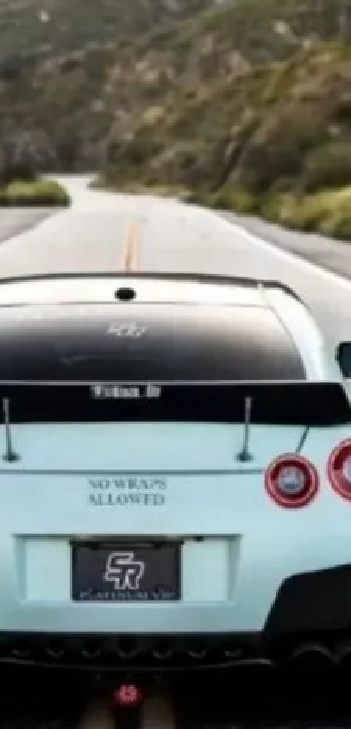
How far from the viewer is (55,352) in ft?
24.5

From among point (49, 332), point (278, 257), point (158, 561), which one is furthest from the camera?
point (278, 257)

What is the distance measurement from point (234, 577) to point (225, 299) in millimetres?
1791

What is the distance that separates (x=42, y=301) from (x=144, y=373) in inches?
24.3

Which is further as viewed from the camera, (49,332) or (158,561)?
(49,332)

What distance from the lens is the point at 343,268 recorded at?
3475 cm

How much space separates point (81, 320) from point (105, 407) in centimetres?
121

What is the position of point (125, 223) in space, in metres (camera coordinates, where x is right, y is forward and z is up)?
(-1.29, 56.47, 3.65)

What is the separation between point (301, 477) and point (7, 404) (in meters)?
0.89

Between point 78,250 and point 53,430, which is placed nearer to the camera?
point 53,430

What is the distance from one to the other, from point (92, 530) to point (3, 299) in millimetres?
1787

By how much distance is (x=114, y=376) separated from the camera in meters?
7.41

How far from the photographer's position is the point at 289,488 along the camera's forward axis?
636 centimetres

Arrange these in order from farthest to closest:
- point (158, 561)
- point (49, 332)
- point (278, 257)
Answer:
point (278, 257)
point (49, 332)
point (158, 561)

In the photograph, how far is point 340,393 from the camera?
659 centimetres

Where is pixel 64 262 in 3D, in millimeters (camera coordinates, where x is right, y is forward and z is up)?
(-1724, 34028, 1591)

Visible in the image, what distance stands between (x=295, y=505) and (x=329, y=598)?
0.29 meters

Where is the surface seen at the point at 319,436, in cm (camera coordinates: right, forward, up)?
(42, 646, -21)

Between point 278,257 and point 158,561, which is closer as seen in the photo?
point 158,561

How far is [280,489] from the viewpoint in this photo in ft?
20.8

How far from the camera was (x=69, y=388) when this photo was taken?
21.5 feet

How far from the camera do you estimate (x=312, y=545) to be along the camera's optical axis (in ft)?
20.8

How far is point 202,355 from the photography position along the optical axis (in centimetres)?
743
